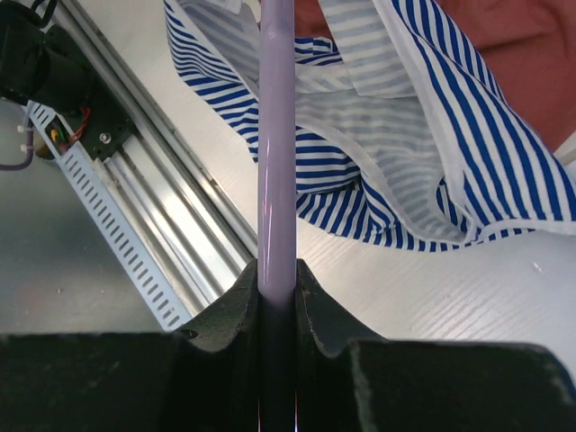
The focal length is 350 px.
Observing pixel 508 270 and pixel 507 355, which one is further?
pixel 508 270

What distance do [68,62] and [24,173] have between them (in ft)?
0.59

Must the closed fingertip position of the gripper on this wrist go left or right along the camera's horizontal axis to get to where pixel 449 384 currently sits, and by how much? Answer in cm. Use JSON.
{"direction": "right", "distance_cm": 1.8}

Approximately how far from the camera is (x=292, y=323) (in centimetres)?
10.4

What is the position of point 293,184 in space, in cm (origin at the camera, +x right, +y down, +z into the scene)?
(0.2, -1.1, 10.8)

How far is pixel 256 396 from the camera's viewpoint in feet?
0.31

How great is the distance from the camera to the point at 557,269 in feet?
0.95

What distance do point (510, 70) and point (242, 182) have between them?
268mm

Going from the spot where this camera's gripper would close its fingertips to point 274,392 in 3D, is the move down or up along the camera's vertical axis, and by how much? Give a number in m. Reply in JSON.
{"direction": "down", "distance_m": 0.029}

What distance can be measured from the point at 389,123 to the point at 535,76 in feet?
0.47

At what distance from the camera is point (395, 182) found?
0.28 m

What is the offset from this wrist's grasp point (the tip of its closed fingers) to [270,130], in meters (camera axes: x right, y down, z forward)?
(-0.002, -0.047, -0.042)

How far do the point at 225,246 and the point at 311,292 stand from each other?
28.7 centimetres

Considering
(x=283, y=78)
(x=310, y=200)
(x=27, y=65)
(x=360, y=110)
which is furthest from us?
(x=27, y=65)

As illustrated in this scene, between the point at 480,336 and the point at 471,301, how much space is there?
1.22 inches

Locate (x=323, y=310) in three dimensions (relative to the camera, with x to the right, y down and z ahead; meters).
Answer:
(0.009, 0.024, 0.092)

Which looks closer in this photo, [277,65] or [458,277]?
[277,65]

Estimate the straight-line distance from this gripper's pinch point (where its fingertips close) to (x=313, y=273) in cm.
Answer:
20.9

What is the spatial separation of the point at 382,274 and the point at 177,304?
22.6cm

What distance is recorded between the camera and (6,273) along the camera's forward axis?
481 millimetres

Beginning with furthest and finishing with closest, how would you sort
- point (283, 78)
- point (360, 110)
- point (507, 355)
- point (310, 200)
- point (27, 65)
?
point (27, 65), point (310, 200), point (360, 110), point (283, 78), point (507, 355)

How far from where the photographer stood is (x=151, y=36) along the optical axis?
0.43 m

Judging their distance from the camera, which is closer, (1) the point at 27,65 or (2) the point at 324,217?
(2) the point at 324,217

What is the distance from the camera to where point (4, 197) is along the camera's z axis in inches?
19.29

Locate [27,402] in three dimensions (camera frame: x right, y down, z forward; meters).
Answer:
(-0.022, 0.016, 0.030)

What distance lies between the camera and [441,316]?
0.32 metres

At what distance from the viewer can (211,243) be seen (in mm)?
388
